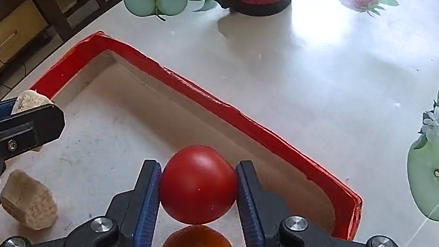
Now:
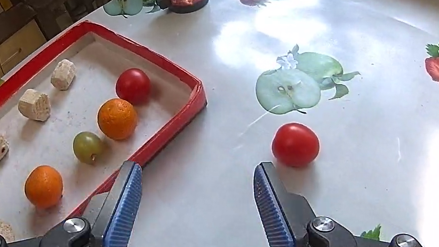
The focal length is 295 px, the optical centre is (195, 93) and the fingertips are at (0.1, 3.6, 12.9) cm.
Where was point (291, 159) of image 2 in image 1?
out of view
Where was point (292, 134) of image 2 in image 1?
out of view
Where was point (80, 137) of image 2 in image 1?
out of view
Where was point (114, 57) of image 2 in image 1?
[153, 96]
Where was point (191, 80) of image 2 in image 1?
[341, 193]
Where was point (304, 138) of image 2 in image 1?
out of view
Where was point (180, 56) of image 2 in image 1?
[277, 101]
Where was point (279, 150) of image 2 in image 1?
out of view
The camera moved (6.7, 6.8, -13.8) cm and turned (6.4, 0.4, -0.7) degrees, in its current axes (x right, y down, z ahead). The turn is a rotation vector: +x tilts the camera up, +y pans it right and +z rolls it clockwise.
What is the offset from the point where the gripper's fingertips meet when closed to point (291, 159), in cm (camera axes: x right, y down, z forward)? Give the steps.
Same point in image 1: out of view, so can't triangulate
Estimated depth ~ 19.7 cm
Right of the camera ~ 6.7 cm
Down from the camera ~ 4.7 cm
From the fingertips = (right, down, depth) - fingertips = (6.7, 4.7, 19.7) - (0.1, 3.6, 12.9) = (6.6, 1.1, 6.8) cm
Between the fingers? no
